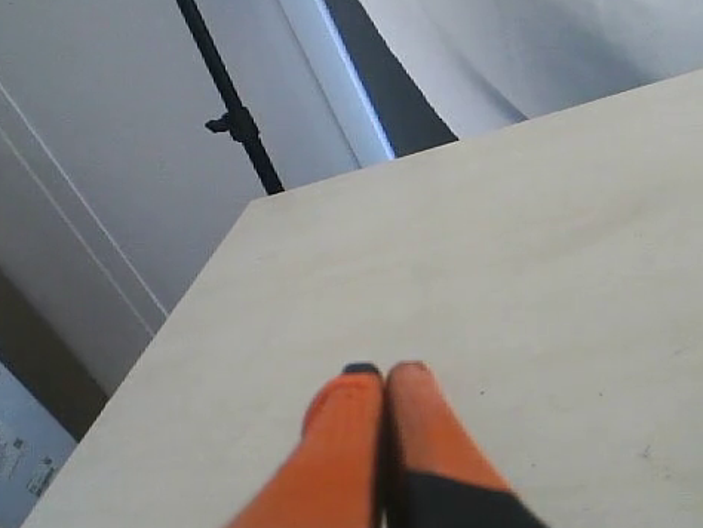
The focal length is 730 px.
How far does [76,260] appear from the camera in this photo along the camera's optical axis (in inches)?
50.56

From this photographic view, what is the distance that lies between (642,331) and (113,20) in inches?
34.46

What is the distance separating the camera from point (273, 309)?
0.586m

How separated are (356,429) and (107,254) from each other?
1.243 metres

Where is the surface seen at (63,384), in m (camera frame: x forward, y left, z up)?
(1.404, 0.534, -0.222)

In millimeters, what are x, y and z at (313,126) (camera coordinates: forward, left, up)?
(1100, 58, 209)

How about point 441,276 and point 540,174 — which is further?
point 540,174

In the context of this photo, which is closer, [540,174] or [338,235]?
[540,174]

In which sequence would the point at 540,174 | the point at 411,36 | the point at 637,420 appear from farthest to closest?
1. the point at 411,36
2. the point at 540,174
3. the point at 637,420

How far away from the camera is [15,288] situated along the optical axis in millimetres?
1343

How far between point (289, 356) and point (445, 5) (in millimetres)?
488

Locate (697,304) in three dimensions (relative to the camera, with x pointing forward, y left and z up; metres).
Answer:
(0.389, -0.186, -0.022)

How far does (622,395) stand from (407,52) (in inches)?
21.77

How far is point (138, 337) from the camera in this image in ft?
4.473

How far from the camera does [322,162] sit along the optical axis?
1.128 m

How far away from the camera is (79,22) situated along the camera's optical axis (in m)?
1.027

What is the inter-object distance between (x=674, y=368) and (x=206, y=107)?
0.843 m

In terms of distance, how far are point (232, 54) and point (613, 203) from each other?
71.5 cm

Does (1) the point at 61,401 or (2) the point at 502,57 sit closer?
(2) the point at 502,57

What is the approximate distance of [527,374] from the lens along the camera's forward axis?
0.401 metres

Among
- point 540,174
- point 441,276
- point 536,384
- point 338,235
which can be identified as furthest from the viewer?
point 338,235

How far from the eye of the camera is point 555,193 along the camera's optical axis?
0.548 m

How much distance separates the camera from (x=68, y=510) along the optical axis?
474 mm
